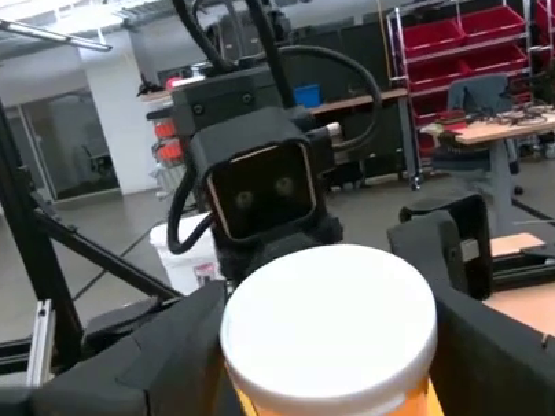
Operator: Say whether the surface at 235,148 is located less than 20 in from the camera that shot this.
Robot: Yes.
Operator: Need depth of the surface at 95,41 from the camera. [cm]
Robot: I'd estimate 513.0 cm.
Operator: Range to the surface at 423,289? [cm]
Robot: Roughly 8.9 cm from the viewpoint.
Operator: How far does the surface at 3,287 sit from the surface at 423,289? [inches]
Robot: Roughly 167.7 in in a straight line.
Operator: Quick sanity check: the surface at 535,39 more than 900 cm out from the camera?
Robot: No.
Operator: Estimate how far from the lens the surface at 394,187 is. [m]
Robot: The surface at 394,187 sits about 4.254 m away.
